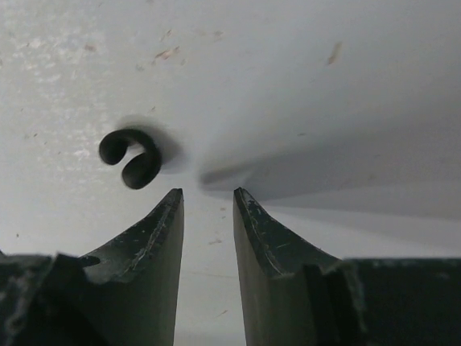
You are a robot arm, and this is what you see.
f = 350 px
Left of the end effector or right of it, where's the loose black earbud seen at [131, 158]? left
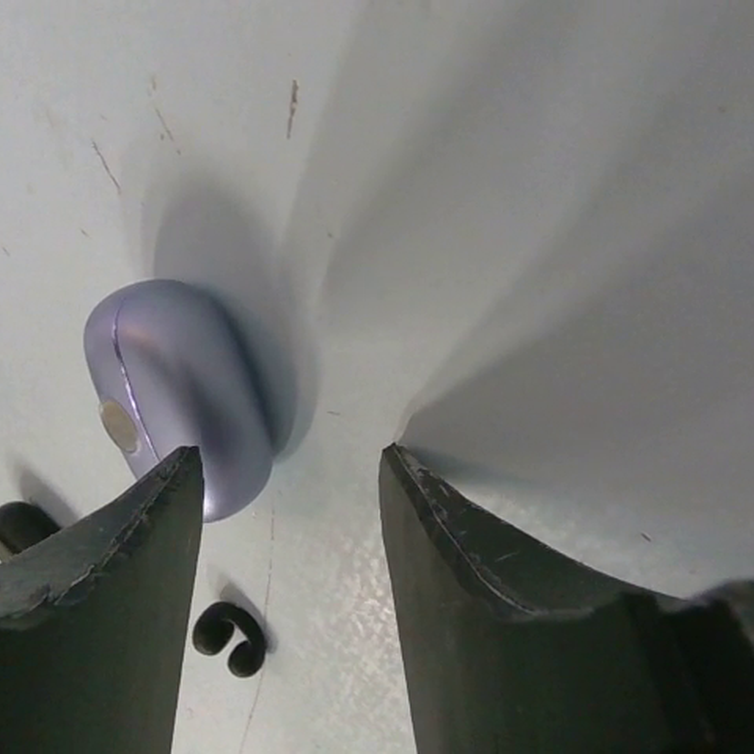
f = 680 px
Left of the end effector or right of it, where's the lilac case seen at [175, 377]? left
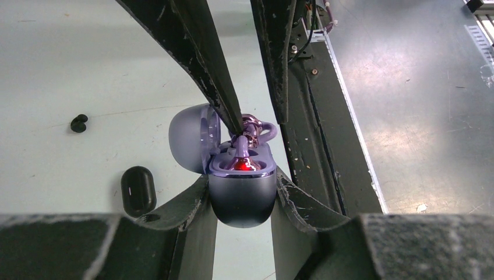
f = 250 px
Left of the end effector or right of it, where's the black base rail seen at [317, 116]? right
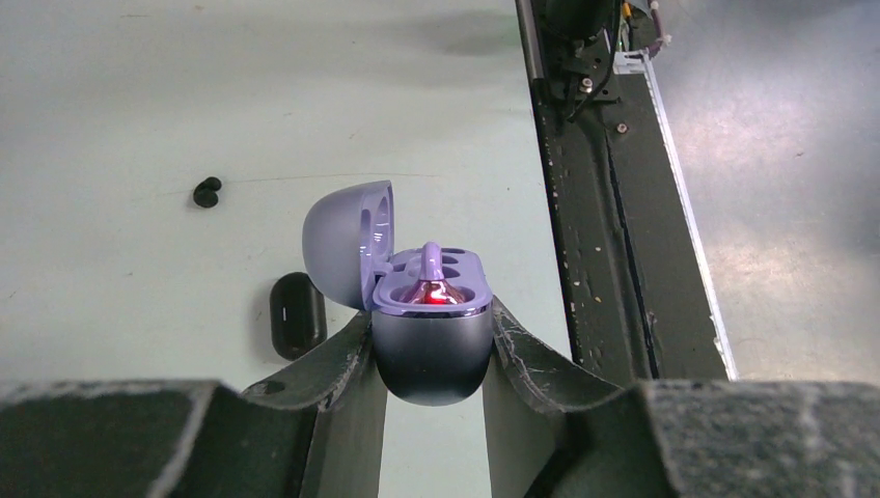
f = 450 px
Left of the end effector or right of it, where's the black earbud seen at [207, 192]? left
